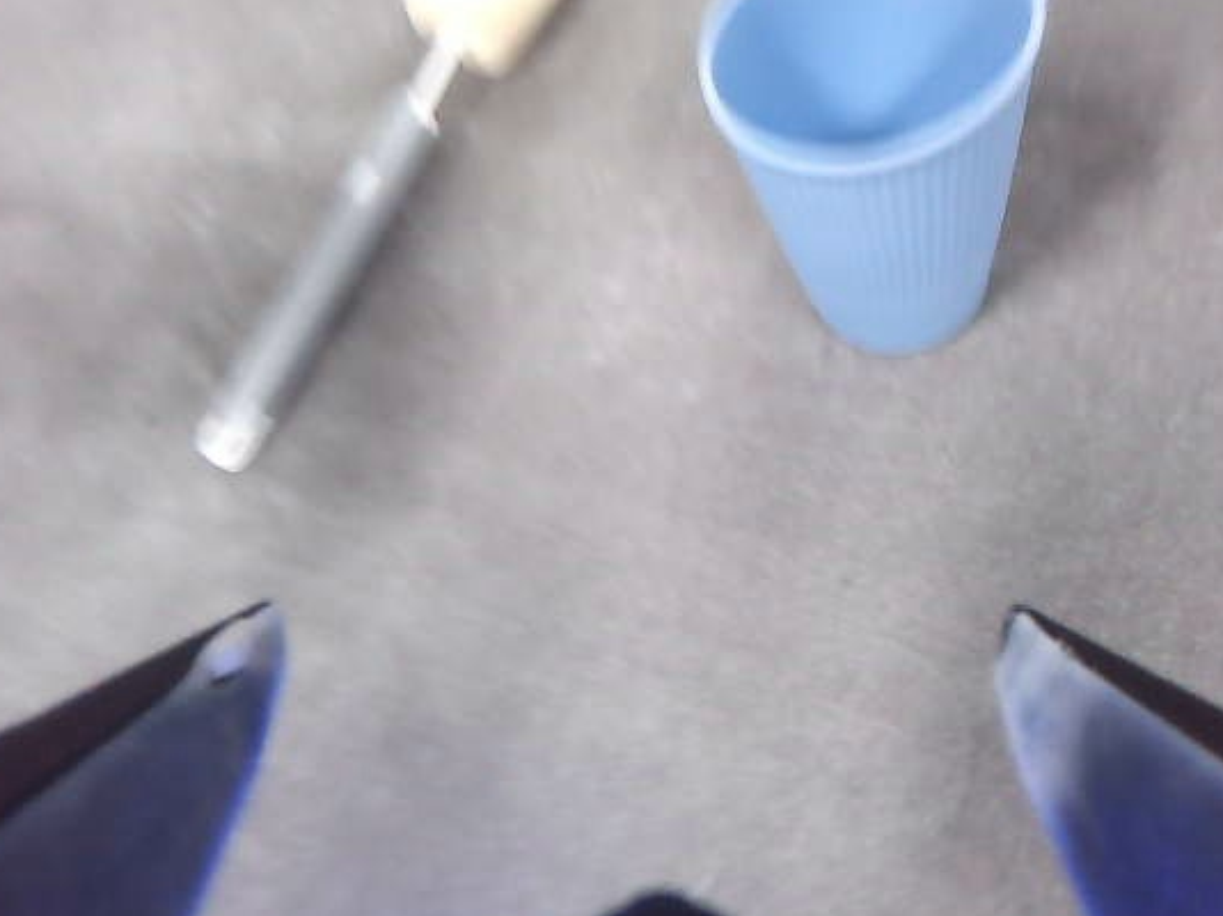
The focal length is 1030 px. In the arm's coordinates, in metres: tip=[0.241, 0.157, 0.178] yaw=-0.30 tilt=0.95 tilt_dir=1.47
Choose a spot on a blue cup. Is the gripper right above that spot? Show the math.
Blue cup: at (869, 44)
Where the gripper would land: (802, 857)
Gap right in the picture: about 0.043 m
Gap up in the picture: about 0.199 m
Picture right, in the arm's axes = (cos(yaw), sin(yaw)) = (cos(-0.30), sin(-0.30)) = (0.955, -0.296)
Picture up, in the arm's axes = (-sin(yaw), cos(yaw)) = (0.296, 0.955)
Move = gap right * picture right + gap up * picture up = 0.043 * (0.955, -0.296) + 0.199 * (0.296, 0.955) = (0.100, 0.177) m
Goal = tip + move = (0.241, 0.157) + (0.100, 0.177) = (0.341, 0.334) m
Length of the move = sqrt(0.100^2 + 0.177^2) = 0.203 m
Lined up (within 0.02 m)? 0.203 >= 0.02, so no
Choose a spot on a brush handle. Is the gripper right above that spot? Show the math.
Brush handle: at (269, 369)
Where the gripper would land: (802, 857)
Gap right in the picture: about -0.187 m
Gap up in the picture: about 0.175 m
Picture right, in the arm's axes = (cos(yaw), sin(yaw)) = (cos(-0.30), sin(-0.30)) = (0.955, -0.296)
Picture up, in the arm's axes = (-sin(yaw), cos(yaw)) = (0.296, 0.955)
Move = gap right * picture right + gap up * picture up = -0.187 * (0.955, -0.296) + 0.175 * (0.296, 0.955) = (-0.127, 0.222) m
Goal = tip + move = (0.241, 0.157) + (-0.127, 0.222) = (0.114, 0.379) m
Length of the move = sqrt((-0.127)^2 + 0.222^2) = 0.256 m
Lined up (within 0.02 m)? 0.256 >= 0.02, so no
